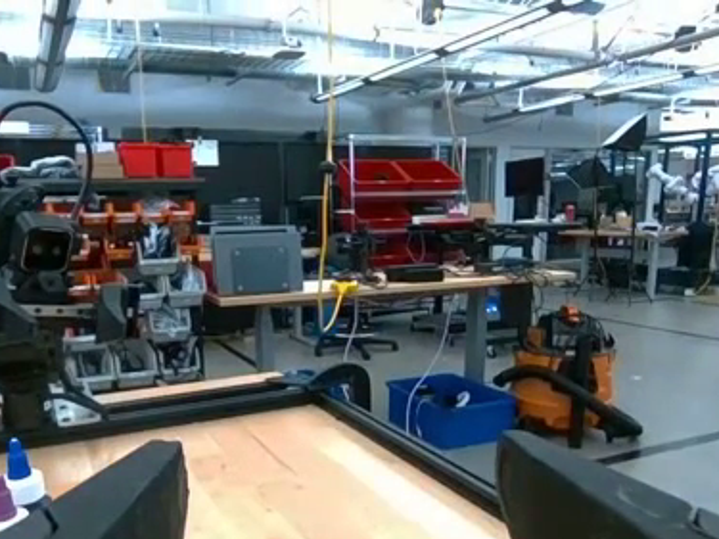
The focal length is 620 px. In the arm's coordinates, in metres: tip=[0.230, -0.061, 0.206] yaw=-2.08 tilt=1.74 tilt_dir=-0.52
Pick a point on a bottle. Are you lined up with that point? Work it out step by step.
Bottle: pixel (23, 478)
Spot straight below the gripper: below the image
Gap right in the image ~ -0.184 m
Gap up in the image ~ 0.265 m
Image right, in the arm's axes = (cos(yaw), sin(yaw)) = (cos(-2.08), sin(-2.08)) = (-0.487, -0.873)
Image up, in the arm's axes = (-sin(yaw), cos(yaw)) = (0.873, -0.487)
Move = gap right * image right + gap up * image up = -0.184 * (-0.487, -0.873) + 0.265 * (0.873, -0.487) = (0.321, 0.032) m
New position = tip + move = (0.230, -0.061) + (0.321, 0.032) = (0.551, -0.029) m
Distance to move = sqrt(0.321**2 + 0.032**2) = 0.323 m
Lined up (within 0.02 m)? 0.323 >= 0.02, so no
